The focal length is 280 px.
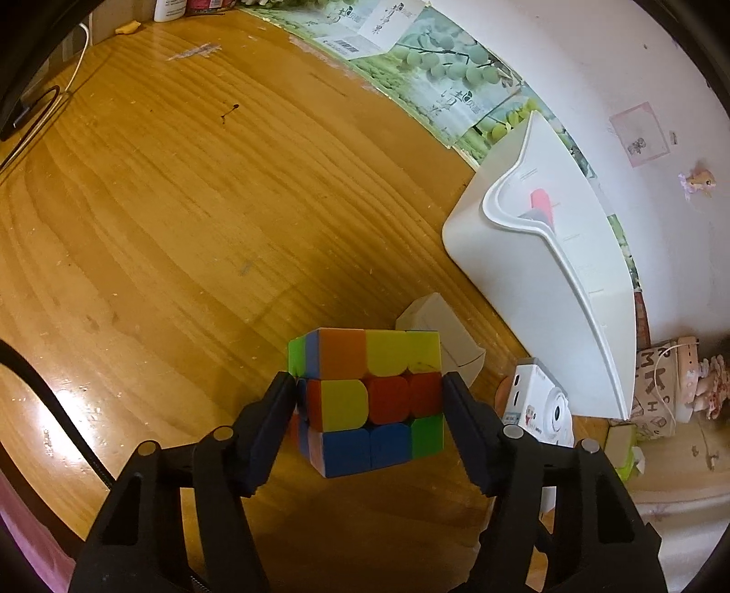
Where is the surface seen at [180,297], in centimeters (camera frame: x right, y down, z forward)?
(-9.3, -0.4, 11.9)

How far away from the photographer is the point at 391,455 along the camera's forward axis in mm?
95

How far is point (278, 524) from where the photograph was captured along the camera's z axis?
0.371 feet

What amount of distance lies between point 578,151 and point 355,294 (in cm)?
34.1

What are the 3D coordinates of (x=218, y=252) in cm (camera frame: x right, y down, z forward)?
(-7.8, -2.8, 13.2)

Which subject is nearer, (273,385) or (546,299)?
(273,385)

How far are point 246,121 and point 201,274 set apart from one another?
118 mm

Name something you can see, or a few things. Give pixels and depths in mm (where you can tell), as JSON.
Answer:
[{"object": "pale wall", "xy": [615, 68]}, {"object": "puzzle cube", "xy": [372, 402], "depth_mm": 96}]

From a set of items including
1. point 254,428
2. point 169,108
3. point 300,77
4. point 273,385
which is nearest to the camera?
point 254,428

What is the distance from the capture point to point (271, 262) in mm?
145

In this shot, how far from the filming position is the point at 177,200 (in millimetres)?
125

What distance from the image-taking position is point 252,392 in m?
0.127

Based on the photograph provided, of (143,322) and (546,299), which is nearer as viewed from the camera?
(143,322)

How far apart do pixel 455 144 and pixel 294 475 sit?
0.327 metres

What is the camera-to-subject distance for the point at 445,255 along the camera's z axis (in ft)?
0.682

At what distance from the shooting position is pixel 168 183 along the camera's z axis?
0.123m

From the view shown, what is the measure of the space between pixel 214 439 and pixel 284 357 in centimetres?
7.3

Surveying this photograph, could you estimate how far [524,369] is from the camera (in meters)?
0.184
